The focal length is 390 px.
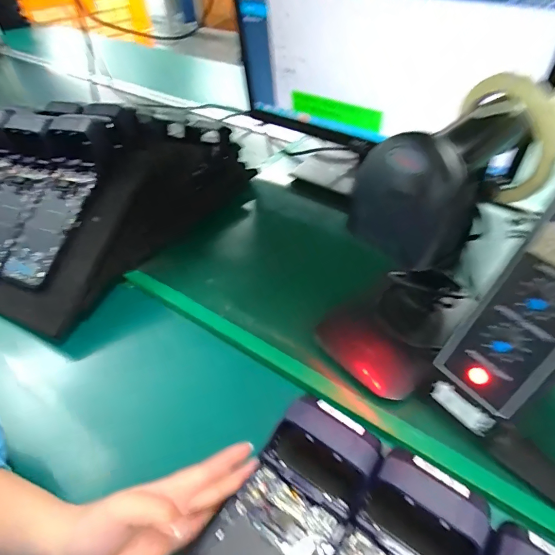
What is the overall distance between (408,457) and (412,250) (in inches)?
6.40

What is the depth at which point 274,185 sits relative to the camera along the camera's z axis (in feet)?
2.11

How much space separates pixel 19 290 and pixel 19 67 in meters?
1.01

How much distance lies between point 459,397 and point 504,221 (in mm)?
156

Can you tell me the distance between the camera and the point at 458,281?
1.256 ft

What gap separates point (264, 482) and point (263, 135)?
0.70m

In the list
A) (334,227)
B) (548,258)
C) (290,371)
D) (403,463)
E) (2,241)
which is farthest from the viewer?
(334,227)

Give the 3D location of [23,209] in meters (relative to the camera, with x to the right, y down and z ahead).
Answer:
(-0.327, -0.087, 0.500)

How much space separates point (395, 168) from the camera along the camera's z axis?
0.802 feet

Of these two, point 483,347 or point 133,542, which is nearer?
point 133,542

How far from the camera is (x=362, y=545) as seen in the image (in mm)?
286

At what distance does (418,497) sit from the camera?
276mm

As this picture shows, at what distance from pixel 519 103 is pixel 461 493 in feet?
0.94

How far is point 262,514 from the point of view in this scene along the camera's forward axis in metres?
0.30

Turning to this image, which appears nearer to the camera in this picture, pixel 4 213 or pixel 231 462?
pixel 231 462

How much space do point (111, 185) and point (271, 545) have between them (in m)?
0.42

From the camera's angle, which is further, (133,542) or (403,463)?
(403,463)

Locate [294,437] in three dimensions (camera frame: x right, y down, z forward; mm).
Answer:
(15, 147, 357)

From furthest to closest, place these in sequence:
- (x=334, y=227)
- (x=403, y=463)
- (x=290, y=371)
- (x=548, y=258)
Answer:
1. (x=334, y=227)
2. (x=290, y=371)
3. (x=403, y=463)
4. (x=548, y=258)

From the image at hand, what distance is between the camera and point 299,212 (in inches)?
24.11

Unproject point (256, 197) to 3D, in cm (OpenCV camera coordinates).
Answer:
(-3.4, -13.1, 63.4)

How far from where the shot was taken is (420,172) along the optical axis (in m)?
0.23

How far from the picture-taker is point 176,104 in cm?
92.2
